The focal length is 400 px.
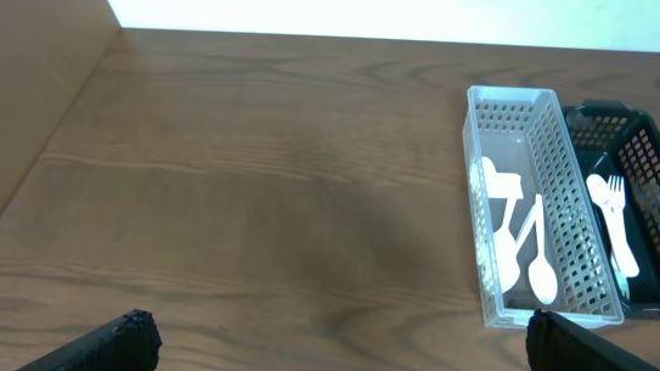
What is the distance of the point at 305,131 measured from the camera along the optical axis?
66.1 centimetres

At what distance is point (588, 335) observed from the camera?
76 millimetres

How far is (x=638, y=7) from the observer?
2.209ft

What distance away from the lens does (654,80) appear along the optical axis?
698mm

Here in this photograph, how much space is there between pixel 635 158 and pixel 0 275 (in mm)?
901

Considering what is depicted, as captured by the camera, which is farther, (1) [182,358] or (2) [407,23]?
(2) [407,23]

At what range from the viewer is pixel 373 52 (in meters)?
0.77

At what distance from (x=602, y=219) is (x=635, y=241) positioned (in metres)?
0.05

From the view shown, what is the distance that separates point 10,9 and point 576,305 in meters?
0.86

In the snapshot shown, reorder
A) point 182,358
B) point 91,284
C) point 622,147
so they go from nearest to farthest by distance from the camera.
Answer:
point 182,358 < point 91,284 < point 622,147

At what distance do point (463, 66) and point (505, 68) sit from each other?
0.08 m

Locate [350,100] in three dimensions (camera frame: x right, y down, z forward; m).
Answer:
(0.037, -0.149, 0.698)

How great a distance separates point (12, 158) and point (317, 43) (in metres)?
0.55

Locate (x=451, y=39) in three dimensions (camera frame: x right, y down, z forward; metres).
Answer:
(0.238, -0.285, 0.771)

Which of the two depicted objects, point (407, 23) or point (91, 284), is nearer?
point (91, 284)

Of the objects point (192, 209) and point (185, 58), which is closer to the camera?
point (192, 209)

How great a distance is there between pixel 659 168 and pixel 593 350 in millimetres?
590

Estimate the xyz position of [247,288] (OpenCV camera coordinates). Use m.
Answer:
(-0.108, 0.136, 0.517)

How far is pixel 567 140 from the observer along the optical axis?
51.5 centimetres

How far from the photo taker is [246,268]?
533mm

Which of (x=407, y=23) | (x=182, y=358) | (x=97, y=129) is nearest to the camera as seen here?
(x=182, y=358)

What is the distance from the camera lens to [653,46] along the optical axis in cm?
73.0

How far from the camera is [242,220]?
57.4cm
